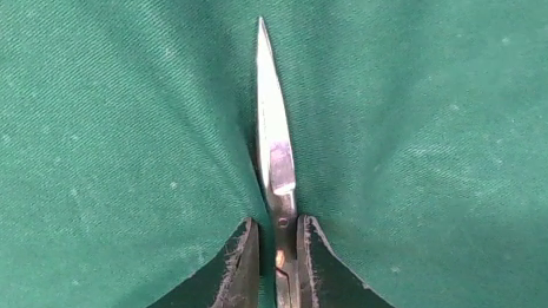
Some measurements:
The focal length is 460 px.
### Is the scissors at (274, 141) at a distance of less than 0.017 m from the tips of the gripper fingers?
No.

